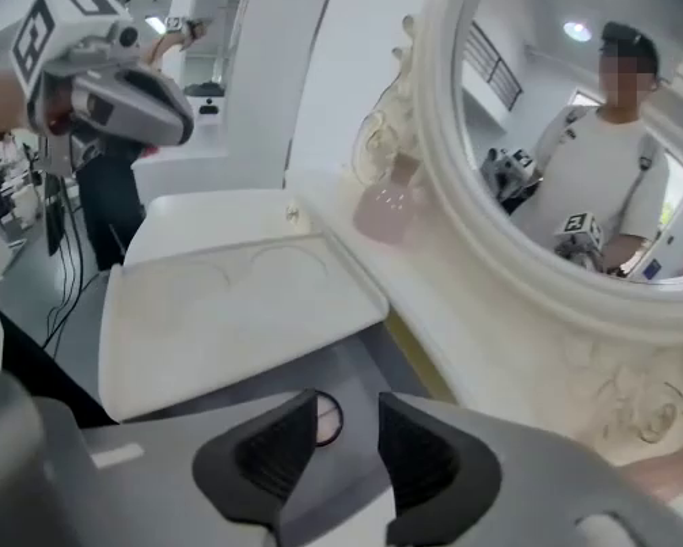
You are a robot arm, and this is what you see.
When the point at (420, 187) and the point at (208, 330) are compared by camera distance, the farther is the point at (420, 187).
The point at (420, 187) lies at a distance from the point at (208, 330) of about 30.6 centimetres.
The depth of the point at (174, 160) is 58.9 centimetres.
The vector from the point at (283, 303) to the point at (459, 257) has a length of 21.9 centimetres.
Comparing the point at (342, 308) with the point at (459, 257), the object at greater depth is the point at (459, 257).
The range from the camera to the point at (283, 303) is 18.0 centimetres.
The estimated depth of the point at (379, 315) from the camera is 19.8 centimetres.
